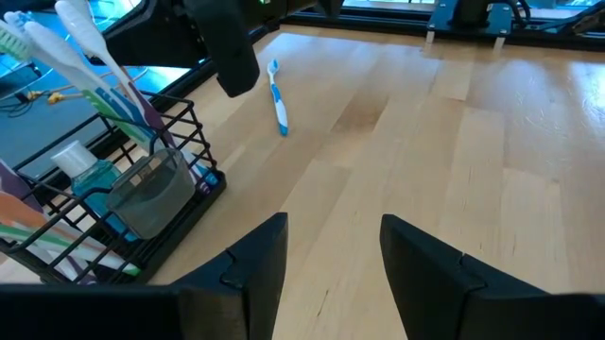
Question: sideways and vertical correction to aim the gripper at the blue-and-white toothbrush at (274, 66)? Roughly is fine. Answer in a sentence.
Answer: Before approaching the blue-and-white toothbrush at (274, 66), the arm must first move 6 cm left and 5 cm up.

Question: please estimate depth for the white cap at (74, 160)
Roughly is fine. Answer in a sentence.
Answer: Along the camera's viewing axis, the white cap at (74, 160) is 23 cm out.

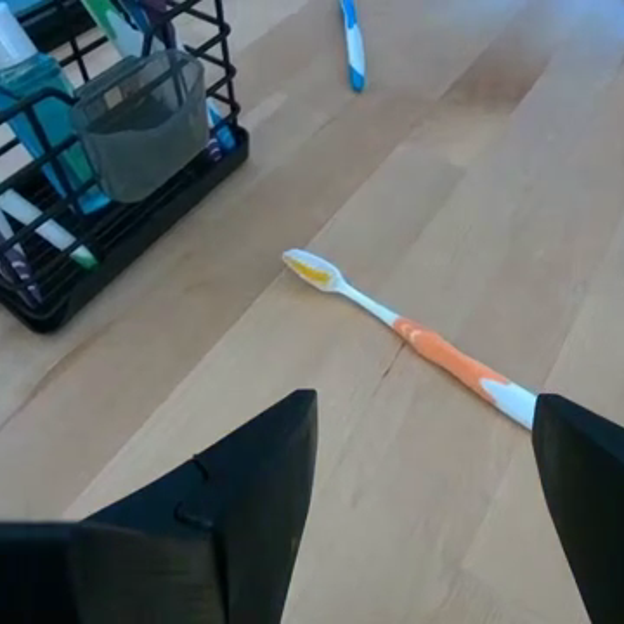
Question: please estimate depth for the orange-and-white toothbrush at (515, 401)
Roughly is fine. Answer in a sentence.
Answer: Along the camera's viewing axis, the orange-and-white toothbrush at (515, 401) is 25 cm out.

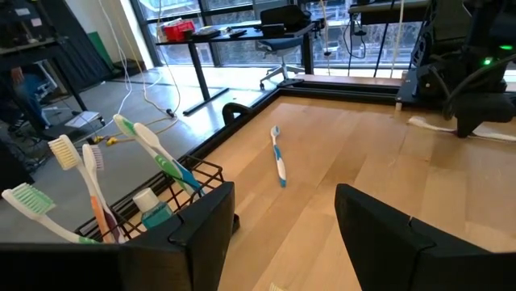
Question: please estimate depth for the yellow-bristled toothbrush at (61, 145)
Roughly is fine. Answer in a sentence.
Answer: Along the camera's viewing axis, the yellow-bristled toothbrush at (61, 145) is 24 cm out.

